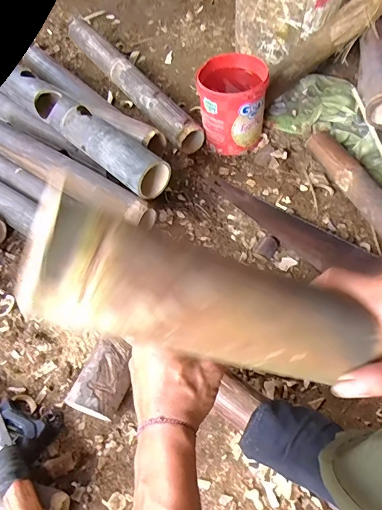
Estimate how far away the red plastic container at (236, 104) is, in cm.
81.9
